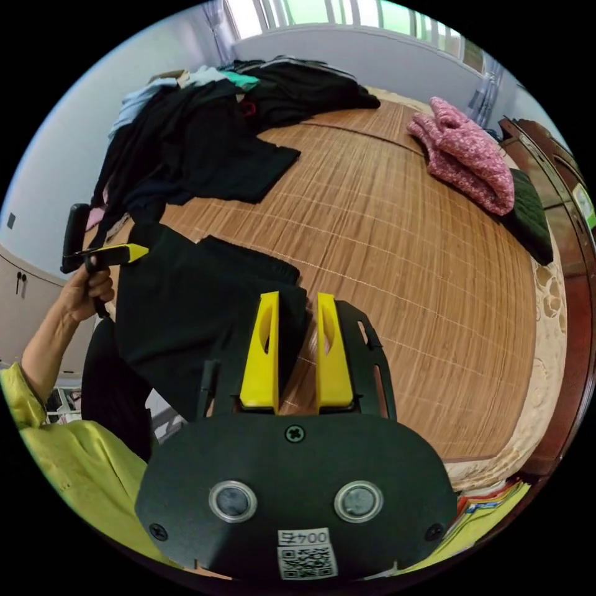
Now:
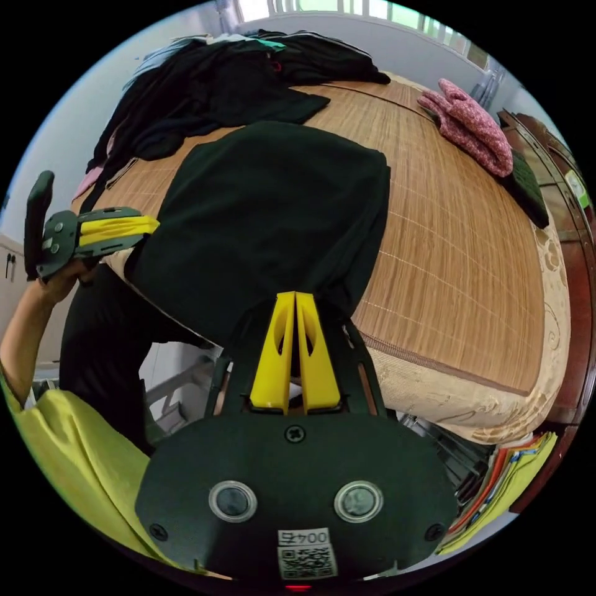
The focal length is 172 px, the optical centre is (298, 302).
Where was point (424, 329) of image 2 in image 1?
hidden
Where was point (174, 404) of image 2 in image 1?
[176, 423]
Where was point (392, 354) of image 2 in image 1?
hidden
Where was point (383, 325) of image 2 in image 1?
hidden
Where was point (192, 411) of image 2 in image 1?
hidden
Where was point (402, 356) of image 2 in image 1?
hidden
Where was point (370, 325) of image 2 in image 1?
hidden
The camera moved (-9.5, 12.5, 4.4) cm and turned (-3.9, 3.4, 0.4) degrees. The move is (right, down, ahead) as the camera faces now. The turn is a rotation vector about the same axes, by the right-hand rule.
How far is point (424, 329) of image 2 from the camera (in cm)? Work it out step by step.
In image 1: hidden, so can't triangulate
Depth ≈ 16.7 cm
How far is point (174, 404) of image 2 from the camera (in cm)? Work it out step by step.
In image 1: (176, 423)
Lens distortion: too large to triangulate
Depth ≈ 64.4 cm
